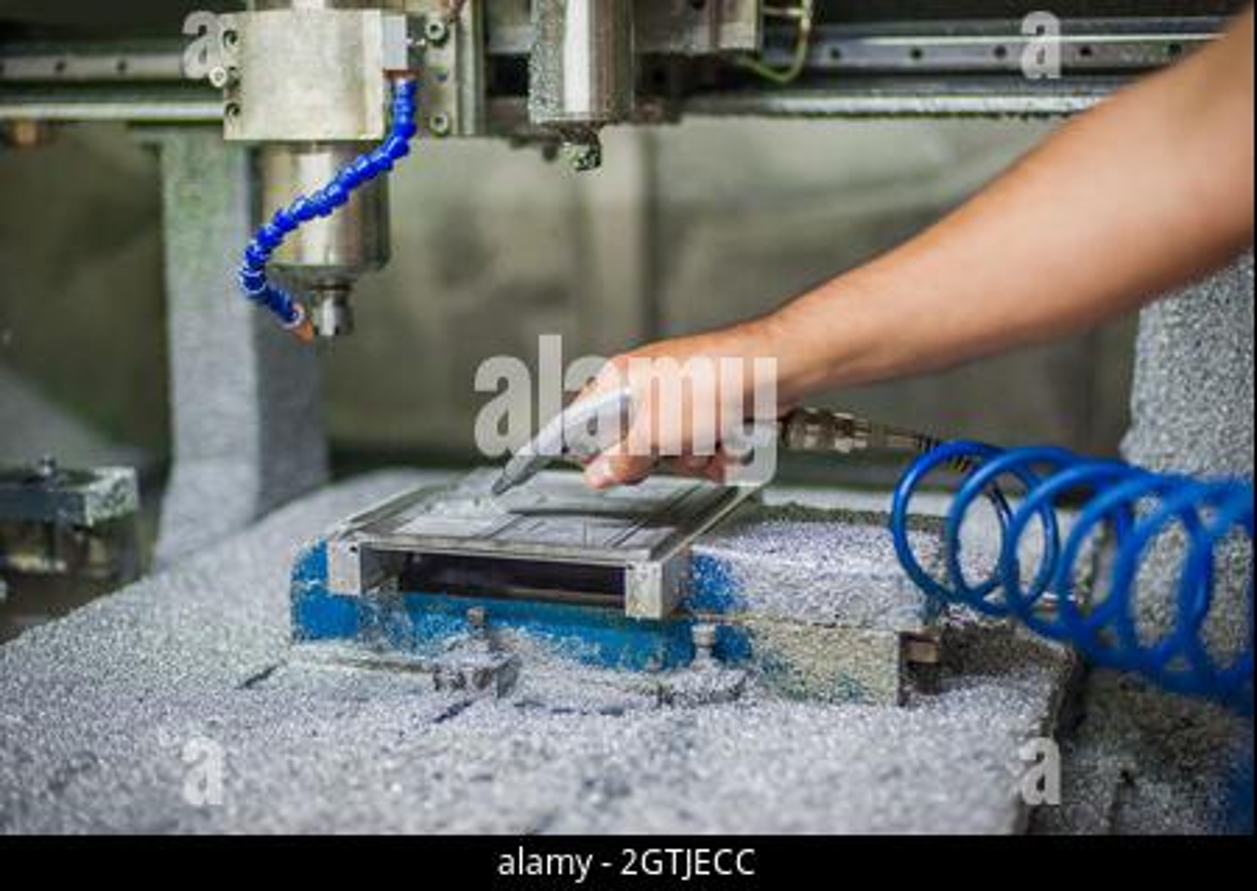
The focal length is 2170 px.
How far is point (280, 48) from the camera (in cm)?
120.9
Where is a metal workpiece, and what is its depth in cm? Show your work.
Pixel: (534, 543)
Edges: (328, 548), (752, 492)
Span in the image = √((752 - 328)² + (548 - 492)²) = 428 px
Real span ≈ 23.2 cm
Depth = focal length × real span / span in the image = 2170 × 23.2 / 428 = 117.6 cm
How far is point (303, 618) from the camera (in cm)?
119.3
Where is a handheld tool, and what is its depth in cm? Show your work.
Pixel: (615, 406)
Edges: (509, 462), (934, 439)
Span in the image = √((934 - 509)² + (462 - 439)²) = 426 px
Real span ≈ 22.8 cm
Depth = focal length × real span / span in the image = 2170 × 22.8 / 426 = 116.1 cm
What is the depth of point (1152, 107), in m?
0.958
